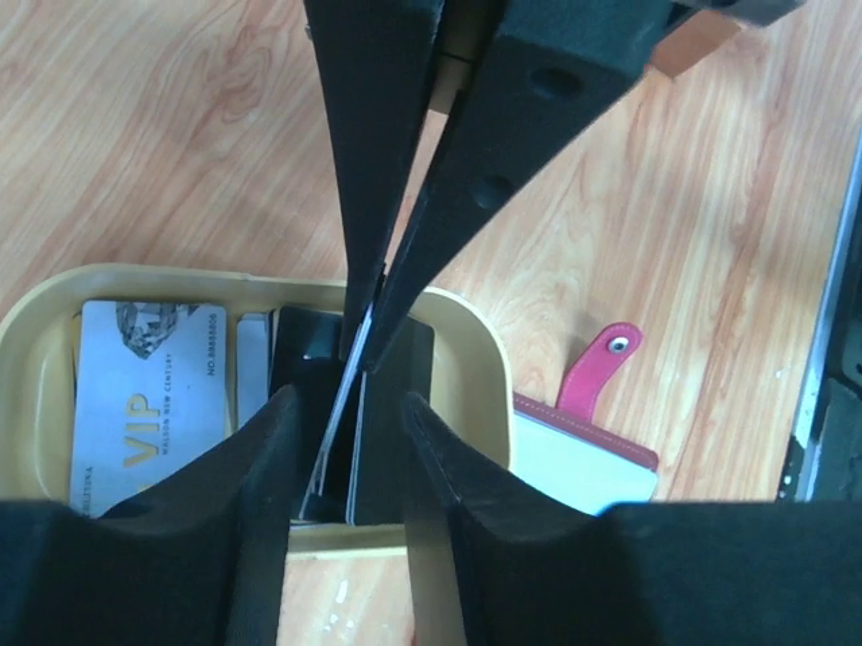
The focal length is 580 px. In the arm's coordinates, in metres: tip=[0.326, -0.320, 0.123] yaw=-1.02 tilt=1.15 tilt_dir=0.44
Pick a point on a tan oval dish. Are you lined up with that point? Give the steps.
Tan oval dish: at (22, 456)
Where the gripper would land if it went straight down: (286, 434)
Gap right in the picture ≈ -0.099 m
Gap up in the picture ≈ -0.014 m
Picture right, in the arm's axes = (cos(yaw), sin(yaw)) = (cos(-1.02), sin(-1.02)) = (0.523, -0.852)
Picture up, in the arm's axes = (-sin(yaw), cos(yaw)) = (0.852, 0.523)
Move = gap right × picture right + gap up × picture up = -0.099 × (0.523, -0.852) + (-0.014) × (0.852, 0.523) = (-0.064, 0.077) m
Goal = tip + move = (0.326, -0.320) + (-0.064, 0.077) = (0.262, -0.243) m
Length of the move = √((-0.064)² + 0.077²) = 0.100 m
Lined up (within 0.02 m)? 0.100 ≥ 0.02, so no
